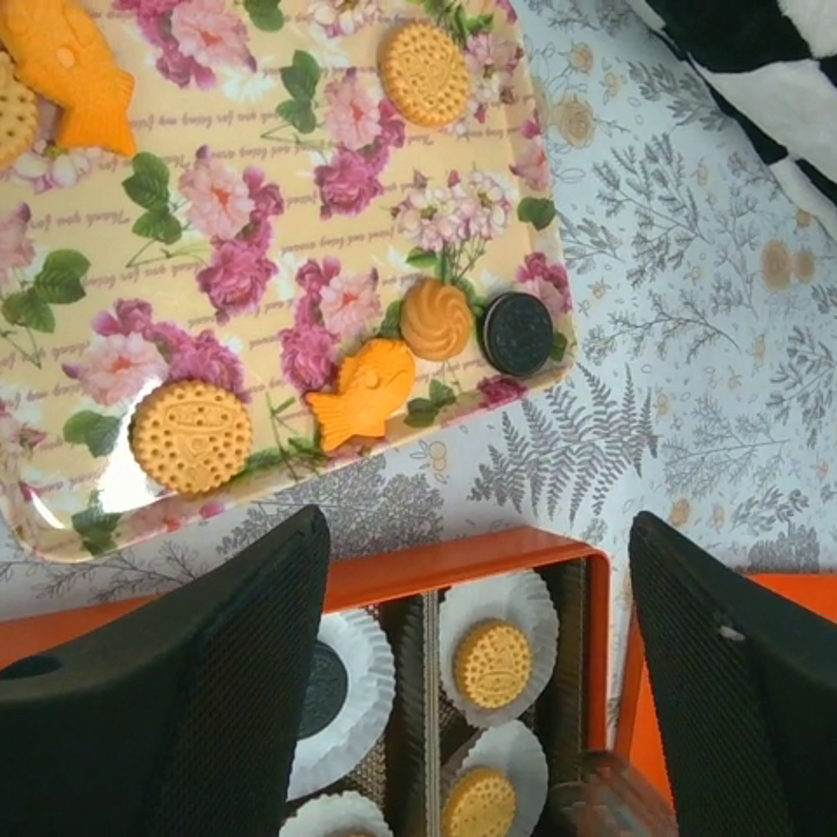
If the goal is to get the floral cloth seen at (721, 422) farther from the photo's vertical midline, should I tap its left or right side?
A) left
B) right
A
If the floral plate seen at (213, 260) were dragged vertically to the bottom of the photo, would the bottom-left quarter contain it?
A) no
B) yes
B
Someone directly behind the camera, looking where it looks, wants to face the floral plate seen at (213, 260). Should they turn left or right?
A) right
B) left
B
